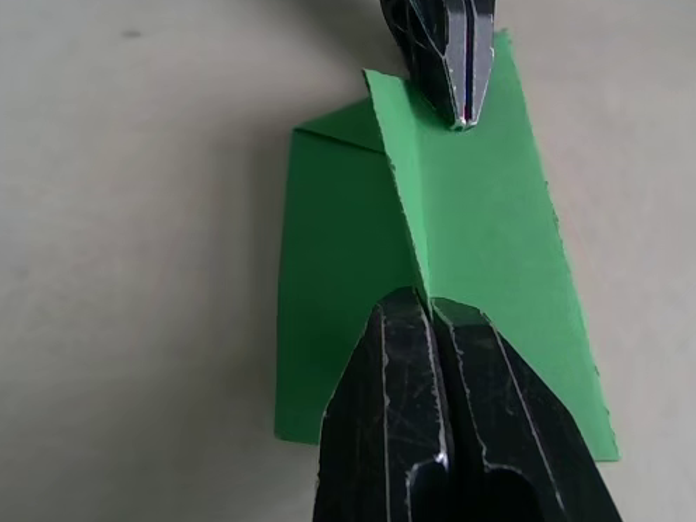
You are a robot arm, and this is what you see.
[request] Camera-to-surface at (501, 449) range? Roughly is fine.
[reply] 6 cm
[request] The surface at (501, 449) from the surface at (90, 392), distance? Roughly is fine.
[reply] 7 cm
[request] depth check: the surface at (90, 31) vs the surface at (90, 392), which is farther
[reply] The surface at (90, 31)
